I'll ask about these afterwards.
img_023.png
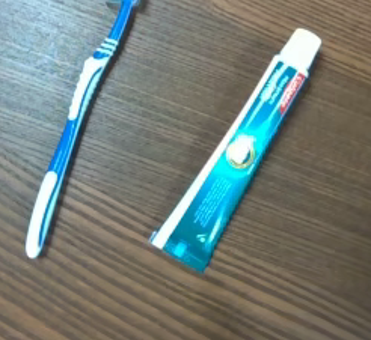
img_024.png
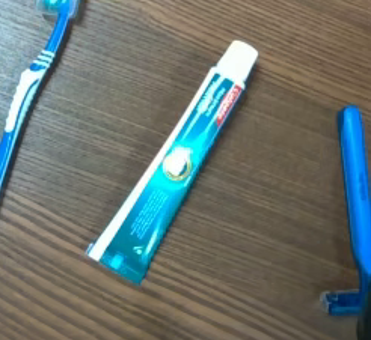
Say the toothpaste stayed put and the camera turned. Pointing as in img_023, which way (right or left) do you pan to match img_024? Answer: right
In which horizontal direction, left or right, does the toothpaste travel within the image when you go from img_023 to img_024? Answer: left
